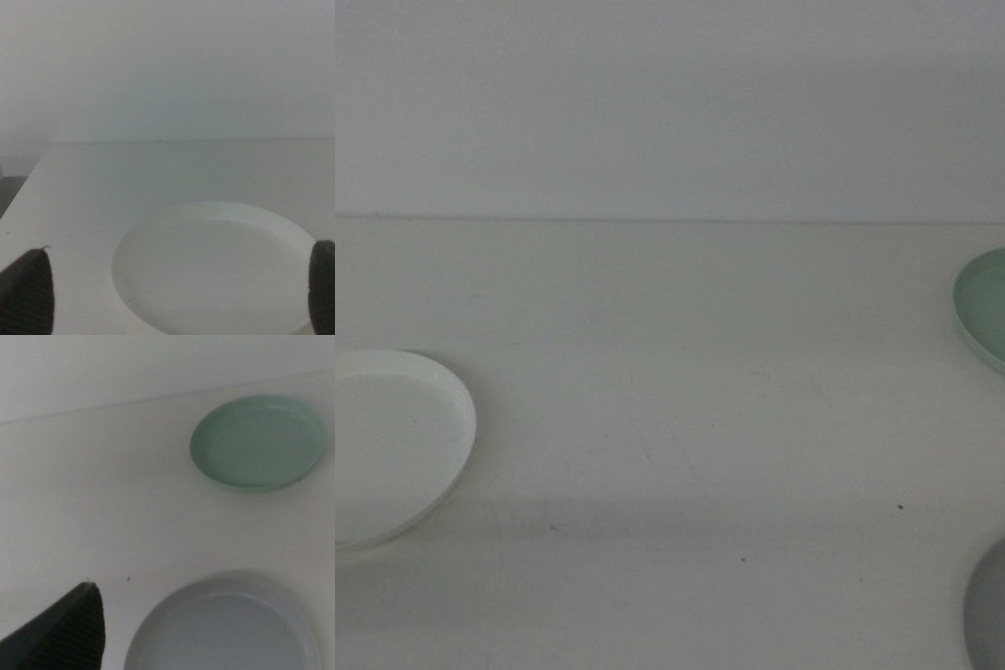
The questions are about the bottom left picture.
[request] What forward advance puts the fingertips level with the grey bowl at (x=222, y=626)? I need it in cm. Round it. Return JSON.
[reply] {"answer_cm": 25}
